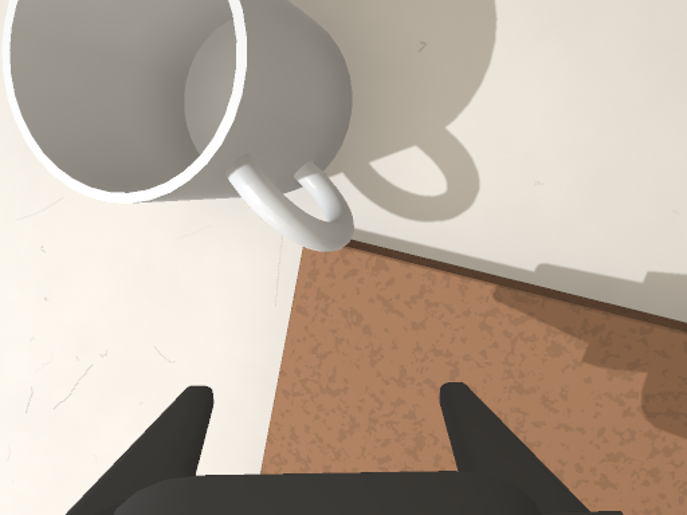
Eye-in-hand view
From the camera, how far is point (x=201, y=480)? 3.0 inches
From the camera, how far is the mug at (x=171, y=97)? 9.8 inches
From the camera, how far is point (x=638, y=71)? 8.2 inches
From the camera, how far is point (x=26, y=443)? 12.6 inches
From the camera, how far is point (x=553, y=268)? 8.8 inches
